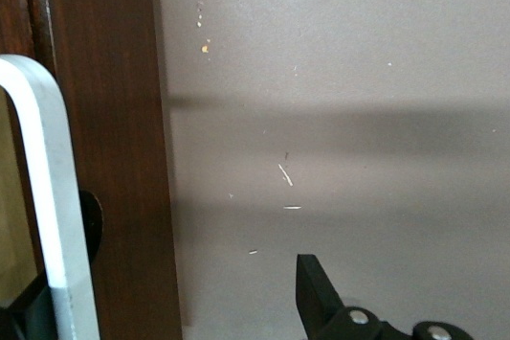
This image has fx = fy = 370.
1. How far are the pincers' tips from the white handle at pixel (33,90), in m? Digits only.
0.10
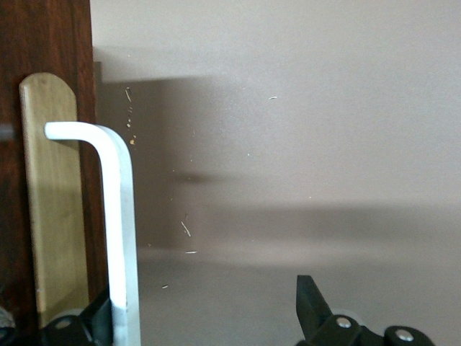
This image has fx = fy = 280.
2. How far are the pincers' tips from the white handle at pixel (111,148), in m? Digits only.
0.10
